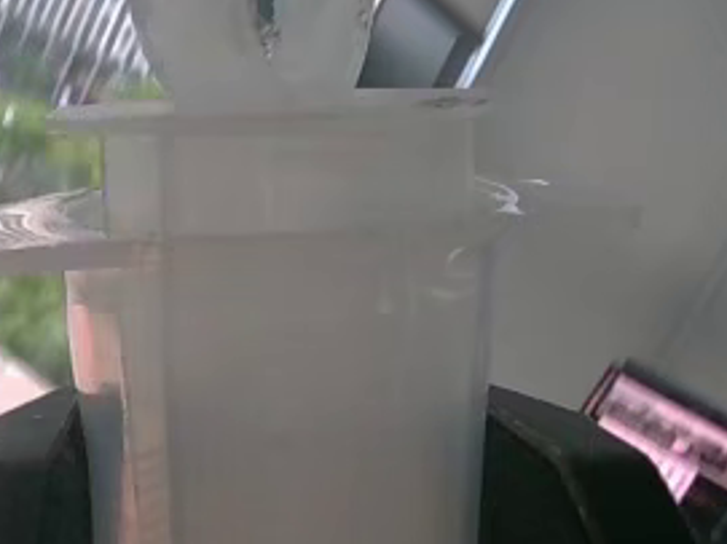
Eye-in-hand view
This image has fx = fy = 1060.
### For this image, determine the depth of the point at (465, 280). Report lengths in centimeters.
Approx. 8.9 centimeters.

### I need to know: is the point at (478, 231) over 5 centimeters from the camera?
Yes.

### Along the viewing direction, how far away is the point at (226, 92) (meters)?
Approx. 0.087 meters.

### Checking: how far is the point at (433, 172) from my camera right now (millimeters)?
Approx. 87 millimeters.

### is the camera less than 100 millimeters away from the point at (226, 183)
Yes.

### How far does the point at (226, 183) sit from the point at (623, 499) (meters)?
Approx. 0.037 meters.

